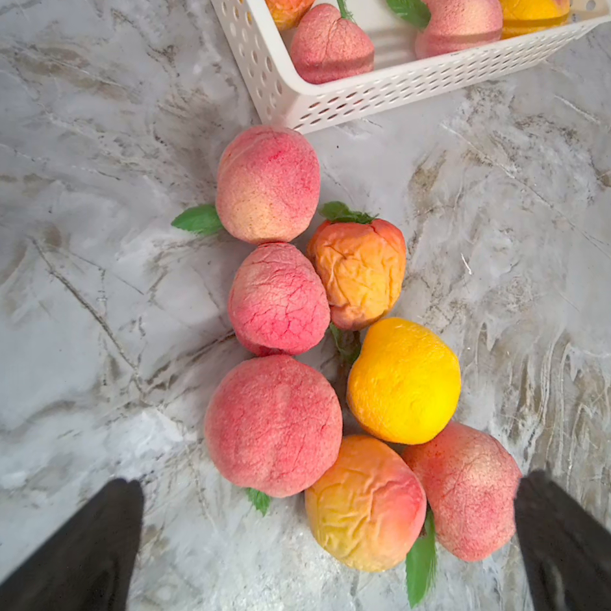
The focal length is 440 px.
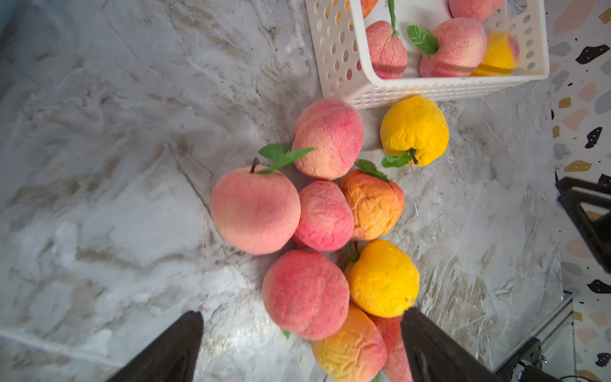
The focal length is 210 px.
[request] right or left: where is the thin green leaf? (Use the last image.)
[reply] Right.
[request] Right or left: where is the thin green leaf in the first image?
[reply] Right.
